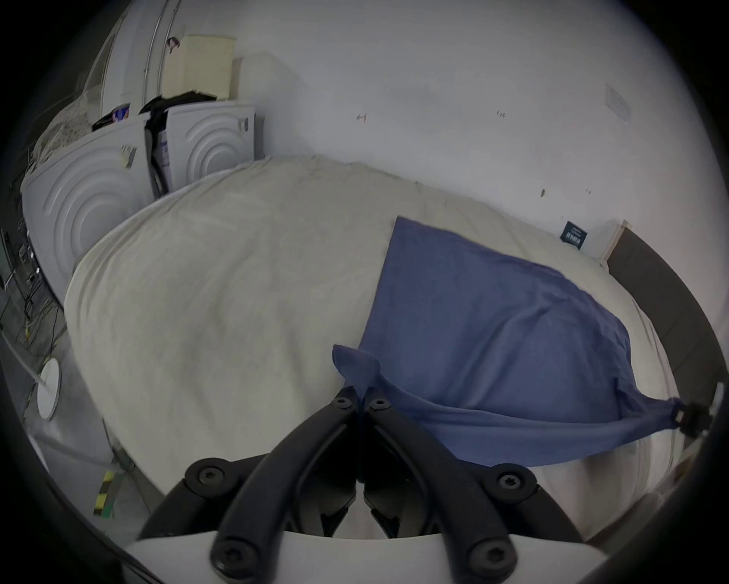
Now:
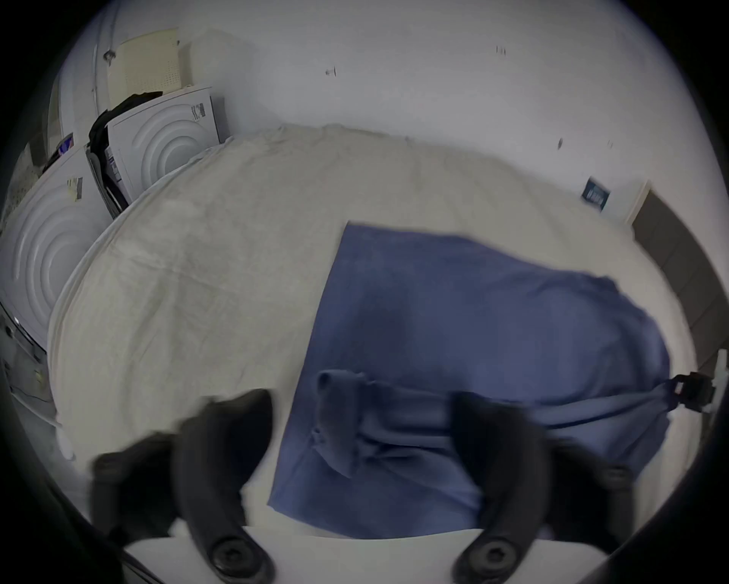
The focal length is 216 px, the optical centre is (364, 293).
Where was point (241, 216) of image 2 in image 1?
[310, 214]
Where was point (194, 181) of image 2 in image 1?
[251, 183]
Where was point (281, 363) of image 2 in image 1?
[358, 289]
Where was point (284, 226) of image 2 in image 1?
[345, 226]
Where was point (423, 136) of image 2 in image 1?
[430, 182]
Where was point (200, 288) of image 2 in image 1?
[290, 249]
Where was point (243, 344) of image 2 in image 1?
[331, 279]
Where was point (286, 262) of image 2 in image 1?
[352, 244]
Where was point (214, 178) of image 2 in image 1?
[271, 185]
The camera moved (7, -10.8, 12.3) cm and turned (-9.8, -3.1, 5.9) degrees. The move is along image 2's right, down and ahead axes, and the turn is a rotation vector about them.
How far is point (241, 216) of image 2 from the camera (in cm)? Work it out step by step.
Same point in image 1: (310, 214)
Lens distortion: too large to triangulate
Depth ≈ 27.1 cm
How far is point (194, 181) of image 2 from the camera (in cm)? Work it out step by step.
Same point in image 1: (251, 183)
Lens distortion: too large to triangulate
Depth ≈ 37.8 cm
